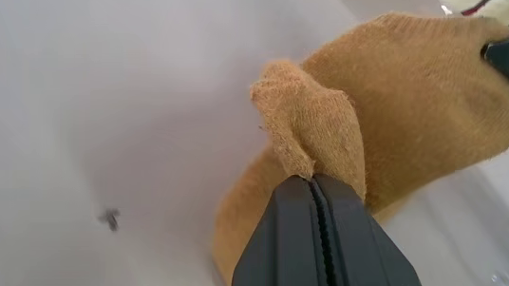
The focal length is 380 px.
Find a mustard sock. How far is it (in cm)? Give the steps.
Location: (415, 106)
Endpoints: (317, 52), (392, 204)
Span in the image = √((392 - 317)² + (204 - 52)²) = 169 px
Physical span ≈ 6.7 cm
Distance = focal length · physical span / span in the image = 380 · 6.7 / 169 = 15.1 cm
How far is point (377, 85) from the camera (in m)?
0.145
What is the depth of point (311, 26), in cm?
28.4
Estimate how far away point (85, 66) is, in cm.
16.0
